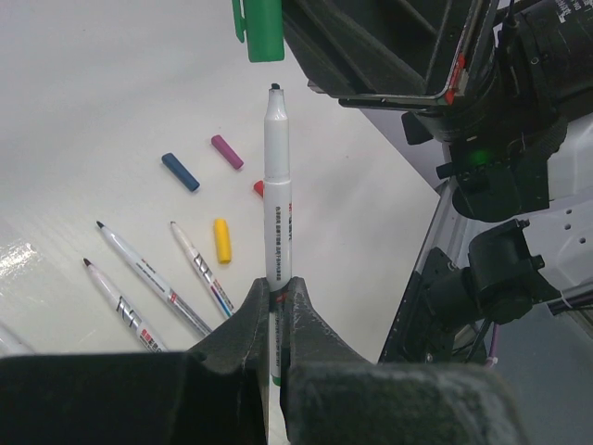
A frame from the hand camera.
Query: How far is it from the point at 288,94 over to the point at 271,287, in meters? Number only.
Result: 0.445
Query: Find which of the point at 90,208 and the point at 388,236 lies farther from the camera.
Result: point at 388,236
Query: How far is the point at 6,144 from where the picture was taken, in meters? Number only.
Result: 0.268
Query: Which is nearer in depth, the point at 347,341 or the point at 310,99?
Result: point at 347,341
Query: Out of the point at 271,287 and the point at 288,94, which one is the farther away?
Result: point at 288,94
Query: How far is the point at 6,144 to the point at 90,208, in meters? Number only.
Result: 0.075
